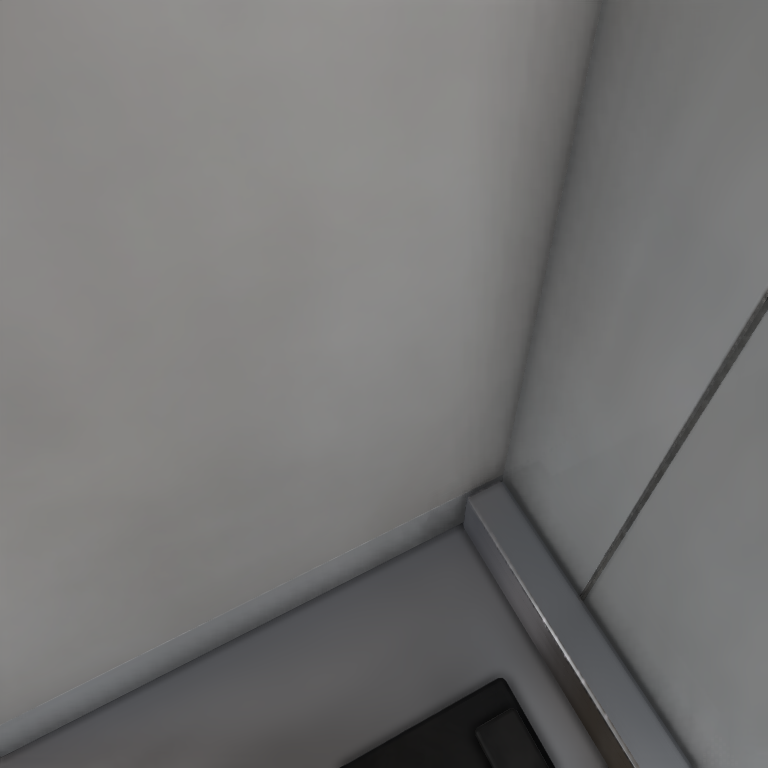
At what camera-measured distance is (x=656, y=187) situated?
233 millimetres

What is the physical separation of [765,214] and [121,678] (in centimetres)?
44.3

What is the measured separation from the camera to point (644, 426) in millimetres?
301

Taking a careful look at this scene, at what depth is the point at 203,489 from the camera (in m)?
0.331

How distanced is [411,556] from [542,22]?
0.385 m

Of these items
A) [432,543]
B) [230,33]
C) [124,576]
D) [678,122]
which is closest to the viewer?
[230,33]

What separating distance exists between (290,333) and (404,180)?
0.073 metres

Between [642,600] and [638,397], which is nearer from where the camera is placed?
[638,397]

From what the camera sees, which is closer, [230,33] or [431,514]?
[230,33]

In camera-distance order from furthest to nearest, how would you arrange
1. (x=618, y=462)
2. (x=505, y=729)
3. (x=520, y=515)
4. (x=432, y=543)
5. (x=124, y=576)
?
(x=432, y=543), (x=520, y=515), (x=505, y=729), (x=124, y=576), (x=618, y=462)

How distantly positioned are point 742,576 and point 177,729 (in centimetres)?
36.2

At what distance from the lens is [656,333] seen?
26.6 cm

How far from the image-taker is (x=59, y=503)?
0.288 metres

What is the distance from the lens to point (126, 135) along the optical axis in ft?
0.601

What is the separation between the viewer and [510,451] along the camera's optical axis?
0.465 m

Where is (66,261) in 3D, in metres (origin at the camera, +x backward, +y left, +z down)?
(-0.203, 0.089, -0.035)

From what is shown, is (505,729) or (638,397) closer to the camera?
(638,397)

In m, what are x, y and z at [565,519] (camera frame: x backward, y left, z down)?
(-0.426, -0.107, 0.080)

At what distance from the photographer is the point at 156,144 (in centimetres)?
18.9

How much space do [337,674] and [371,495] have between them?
14.2cm

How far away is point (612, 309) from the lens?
28.7 centimetres

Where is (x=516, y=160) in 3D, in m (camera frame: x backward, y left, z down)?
(-0.259, -0.048, -0.080)

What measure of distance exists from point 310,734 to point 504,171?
0.372m
